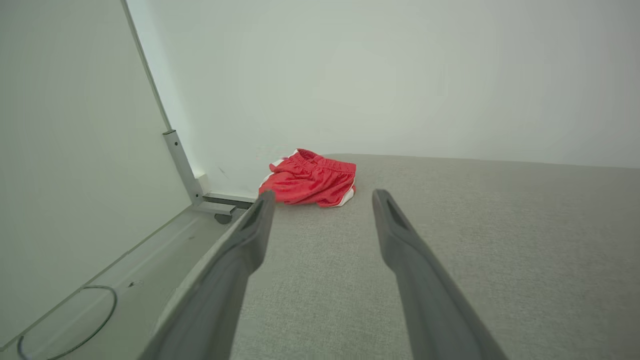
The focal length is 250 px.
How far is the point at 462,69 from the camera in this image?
580mm

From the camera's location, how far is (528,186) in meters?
0.378

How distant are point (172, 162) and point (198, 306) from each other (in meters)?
0.988

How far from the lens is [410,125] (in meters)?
0.681

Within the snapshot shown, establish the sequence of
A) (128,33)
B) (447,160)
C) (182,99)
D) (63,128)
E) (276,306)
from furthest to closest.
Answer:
1. (182,99)
2. (128,33)
3. (63,128)
4. (447,160)
5. (276,306)

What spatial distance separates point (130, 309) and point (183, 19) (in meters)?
0.908

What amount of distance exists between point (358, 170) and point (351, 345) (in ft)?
1.116

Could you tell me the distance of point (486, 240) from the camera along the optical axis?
0.297 meters

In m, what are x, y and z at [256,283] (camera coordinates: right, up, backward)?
(-0.077, -0.113, -0.295)

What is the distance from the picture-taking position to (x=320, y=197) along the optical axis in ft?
1.269

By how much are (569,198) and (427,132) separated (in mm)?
382

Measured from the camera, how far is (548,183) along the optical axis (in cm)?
38.0

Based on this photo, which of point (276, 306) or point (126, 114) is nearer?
point (276, 306)

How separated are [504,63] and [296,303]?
0.681 meters

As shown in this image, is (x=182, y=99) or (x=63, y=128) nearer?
(x=63, y=128)

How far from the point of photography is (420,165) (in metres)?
0.488

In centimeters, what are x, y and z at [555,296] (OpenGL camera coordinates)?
(23.5, -10.6, -22.9)

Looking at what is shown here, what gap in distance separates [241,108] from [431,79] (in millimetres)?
603

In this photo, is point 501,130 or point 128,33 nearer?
point 501,130

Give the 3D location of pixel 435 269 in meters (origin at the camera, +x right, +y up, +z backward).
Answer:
(0.036, -0.025, -0.076)

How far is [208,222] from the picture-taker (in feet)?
3.392

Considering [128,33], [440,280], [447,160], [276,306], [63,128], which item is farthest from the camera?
[128,33]

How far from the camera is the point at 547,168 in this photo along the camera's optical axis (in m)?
0.428
